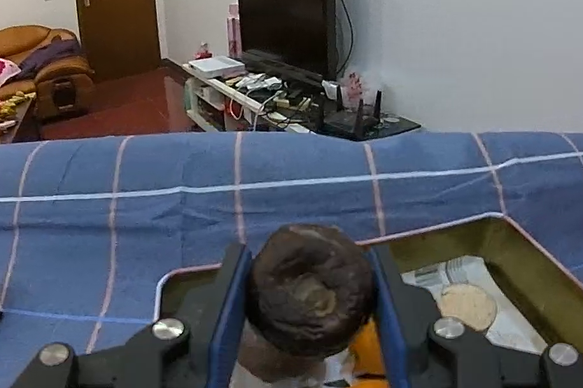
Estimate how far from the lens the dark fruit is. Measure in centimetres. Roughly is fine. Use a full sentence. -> The distance from the camera to the dark fruit is 10 cm.
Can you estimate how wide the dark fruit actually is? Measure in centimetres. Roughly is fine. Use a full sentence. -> To grasp the dark fruit, the gripper must open about 3 cm.
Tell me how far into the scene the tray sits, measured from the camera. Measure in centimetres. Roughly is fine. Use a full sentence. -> In camera coordinates, the tray has a depth of 16 cm.
